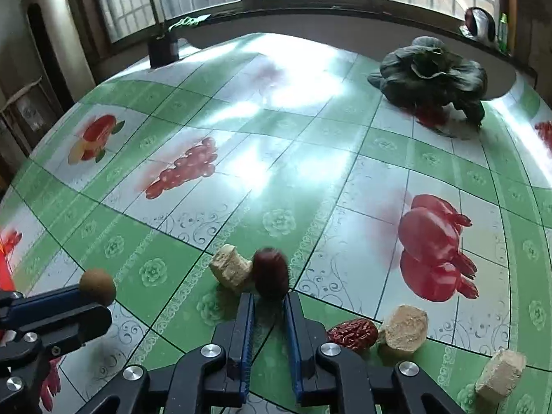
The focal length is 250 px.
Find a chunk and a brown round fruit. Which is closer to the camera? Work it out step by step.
Chunk: pixel (402, 332), depth ≈ 10.0 cm
Brown round fruit: pixel (269, 272), depth ≈ 12.2 cm
Compare the depths: 10.0 < 12.2
Closer: chunk
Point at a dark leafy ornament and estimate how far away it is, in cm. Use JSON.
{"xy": [421, 75], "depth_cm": 22.1}
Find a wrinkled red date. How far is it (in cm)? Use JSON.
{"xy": [356, 334], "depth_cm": 10.6}
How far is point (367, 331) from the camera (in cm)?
10.6
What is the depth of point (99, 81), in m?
1.43
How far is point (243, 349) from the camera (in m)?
0.08
